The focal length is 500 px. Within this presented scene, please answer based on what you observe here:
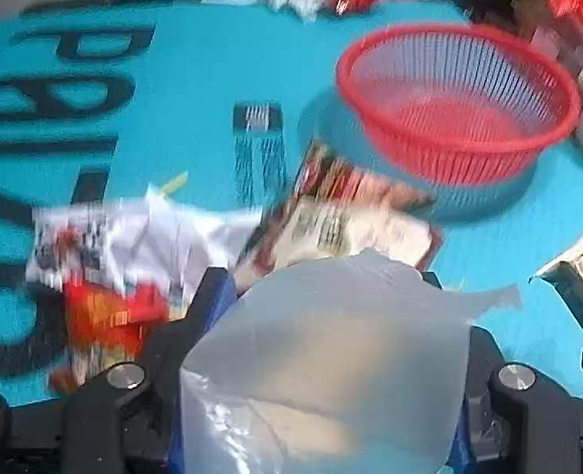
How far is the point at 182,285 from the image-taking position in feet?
0.865

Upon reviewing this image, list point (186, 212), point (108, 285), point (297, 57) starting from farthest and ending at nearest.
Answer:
point (297, 57) > point (186, 212) > point (108, 285)

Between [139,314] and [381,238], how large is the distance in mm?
112

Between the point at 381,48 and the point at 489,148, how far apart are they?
0.156m

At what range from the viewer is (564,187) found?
12.86 inches

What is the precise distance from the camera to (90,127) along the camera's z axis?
0.360 meters

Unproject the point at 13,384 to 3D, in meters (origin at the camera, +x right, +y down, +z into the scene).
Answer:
(-0.142, 0.081, 0.219)

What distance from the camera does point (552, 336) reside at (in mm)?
249

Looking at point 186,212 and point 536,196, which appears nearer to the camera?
point 186,212

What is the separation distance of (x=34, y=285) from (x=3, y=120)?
0.661 feet

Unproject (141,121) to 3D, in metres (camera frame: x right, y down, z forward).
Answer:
(-0.118, -0.088, 0.369)

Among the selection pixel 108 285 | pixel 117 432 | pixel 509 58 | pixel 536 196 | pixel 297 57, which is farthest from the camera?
pixel 297 57

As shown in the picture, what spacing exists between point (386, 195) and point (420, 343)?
0.188m

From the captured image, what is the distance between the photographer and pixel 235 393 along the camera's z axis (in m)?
0.085

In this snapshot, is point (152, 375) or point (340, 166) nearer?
point (152, 375)

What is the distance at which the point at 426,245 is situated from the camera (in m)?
0.236

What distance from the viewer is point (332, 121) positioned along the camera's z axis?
380mm

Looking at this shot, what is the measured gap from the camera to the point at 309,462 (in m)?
0.079

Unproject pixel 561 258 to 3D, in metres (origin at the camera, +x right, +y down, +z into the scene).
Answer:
(0.099, 0.011, 0.164)

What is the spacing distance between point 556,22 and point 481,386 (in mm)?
510

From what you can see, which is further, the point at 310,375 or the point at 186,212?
the point at 186,212

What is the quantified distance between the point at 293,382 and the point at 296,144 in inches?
11.29

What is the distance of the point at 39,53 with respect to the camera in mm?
437
